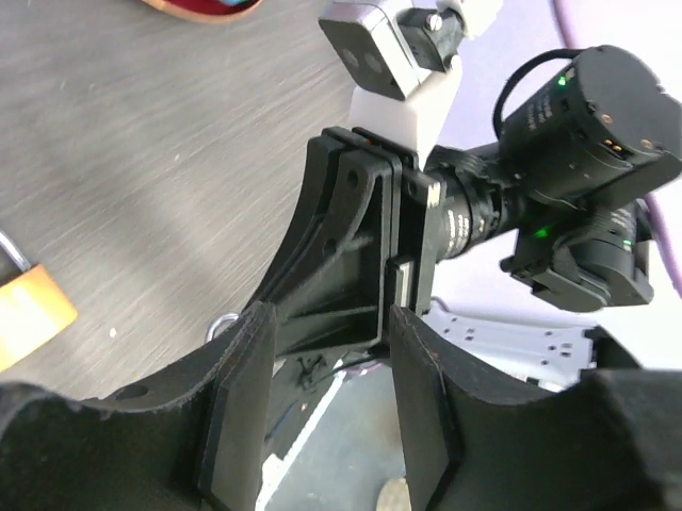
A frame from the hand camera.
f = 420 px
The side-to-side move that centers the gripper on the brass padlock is 22 centimeters to the left.
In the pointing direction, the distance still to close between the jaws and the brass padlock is 8 centimeters.
